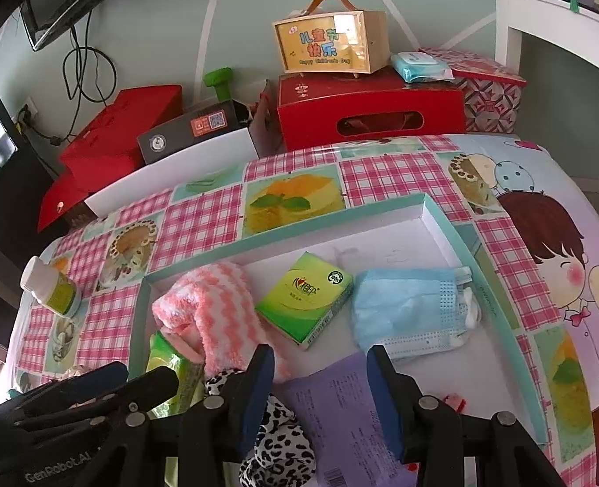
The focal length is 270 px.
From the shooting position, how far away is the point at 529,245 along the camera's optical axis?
7.68 inches

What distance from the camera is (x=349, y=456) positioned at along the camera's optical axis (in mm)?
121

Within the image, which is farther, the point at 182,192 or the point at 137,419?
the point at 182,192

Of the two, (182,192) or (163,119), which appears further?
(163,119)

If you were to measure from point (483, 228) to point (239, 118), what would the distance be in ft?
1.241

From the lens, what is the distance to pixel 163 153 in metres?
0.406

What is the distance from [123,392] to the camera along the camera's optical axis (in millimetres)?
96

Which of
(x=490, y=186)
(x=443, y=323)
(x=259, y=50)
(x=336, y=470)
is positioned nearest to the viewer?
(x=336, y=470)

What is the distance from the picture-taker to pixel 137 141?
38.7cm

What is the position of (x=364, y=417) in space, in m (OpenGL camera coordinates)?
(0.038, -0.103, -0.135)

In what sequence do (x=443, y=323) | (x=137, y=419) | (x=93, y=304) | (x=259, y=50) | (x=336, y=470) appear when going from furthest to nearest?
1. (x=259, y=50)
2. (x=93, y=304)
3. (x=443, y=323)
4. (x=336, y=470)
5. (x=137, y=419)

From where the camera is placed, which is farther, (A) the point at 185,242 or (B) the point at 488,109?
(B) the point at 488,109

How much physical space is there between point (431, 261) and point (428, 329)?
74 mm

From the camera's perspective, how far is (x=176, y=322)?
192 mm

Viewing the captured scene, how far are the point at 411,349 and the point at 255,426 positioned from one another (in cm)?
11.9

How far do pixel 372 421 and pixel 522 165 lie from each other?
1.175 feet

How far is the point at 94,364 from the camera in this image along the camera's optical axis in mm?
227

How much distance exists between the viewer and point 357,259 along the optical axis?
230 millimetres

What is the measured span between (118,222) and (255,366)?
16.61 inches

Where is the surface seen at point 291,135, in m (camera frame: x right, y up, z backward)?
(-0.015, 0.180, -0.424)

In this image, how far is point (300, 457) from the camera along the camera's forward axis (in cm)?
11.3

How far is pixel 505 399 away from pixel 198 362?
0.219 m

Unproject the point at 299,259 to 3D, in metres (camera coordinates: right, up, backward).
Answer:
(0.000, -0.013, -0.216)
